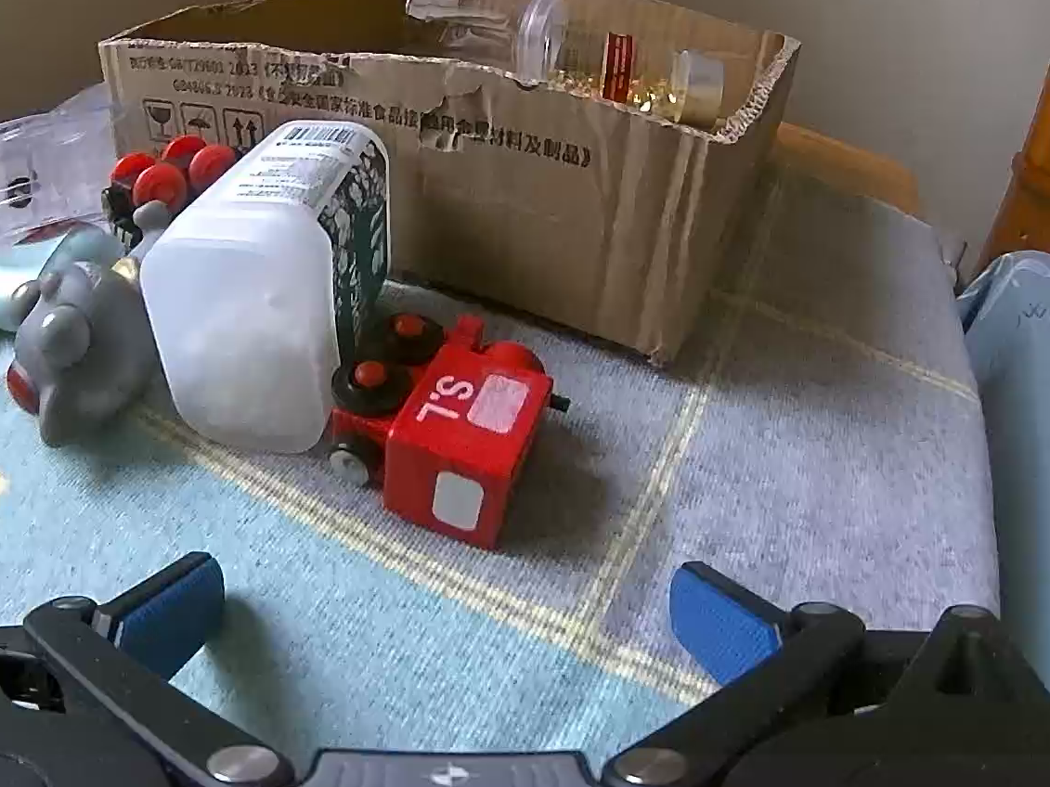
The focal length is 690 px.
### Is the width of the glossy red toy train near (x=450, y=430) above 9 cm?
No.

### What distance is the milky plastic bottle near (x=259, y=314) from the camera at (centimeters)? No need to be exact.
15

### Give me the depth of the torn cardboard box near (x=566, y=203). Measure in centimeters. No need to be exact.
19

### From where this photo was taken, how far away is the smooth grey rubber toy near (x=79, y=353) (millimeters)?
164

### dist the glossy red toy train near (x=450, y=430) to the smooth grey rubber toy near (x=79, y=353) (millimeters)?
101

